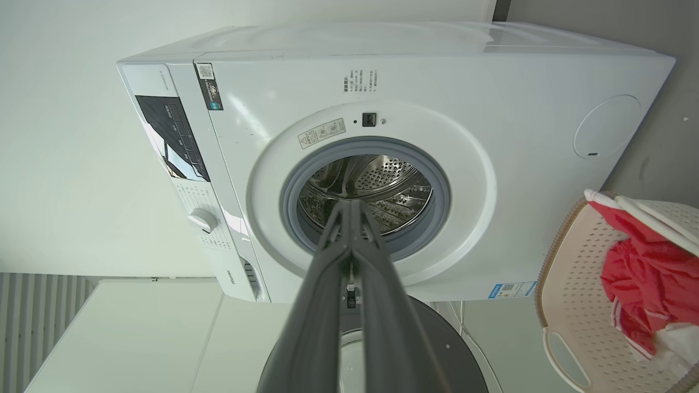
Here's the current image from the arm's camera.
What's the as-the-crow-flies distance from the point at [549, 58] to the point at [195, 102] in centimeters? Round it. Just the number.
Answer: 51
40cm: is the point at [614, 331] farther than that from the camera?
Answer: yes
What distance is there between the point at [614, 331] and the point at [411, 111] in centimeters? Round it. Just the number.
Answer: 55
